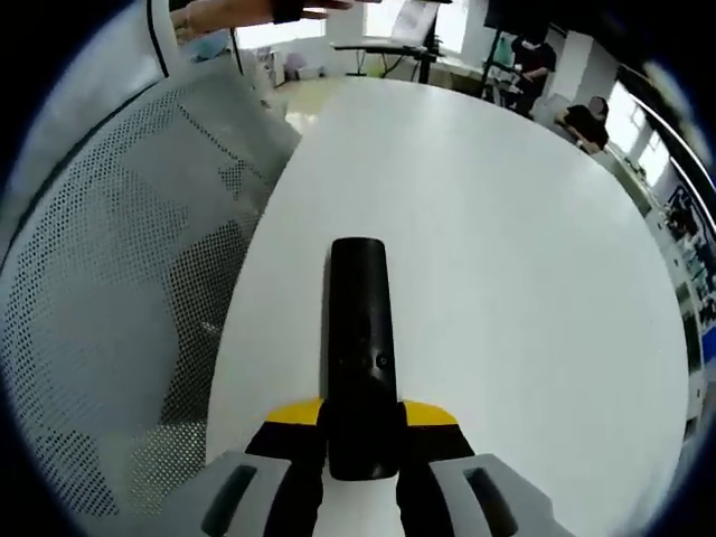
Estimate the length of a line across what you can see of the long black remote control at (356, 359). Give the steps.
Physical size ≈ 3.4 cm
Edges: (328, 359), (393, 359)
Apparent size = 393 − 328 = 65 px
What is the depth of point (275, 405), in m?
0.126
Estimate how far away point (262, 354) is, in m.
0.140
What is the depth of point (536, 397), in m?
0.126
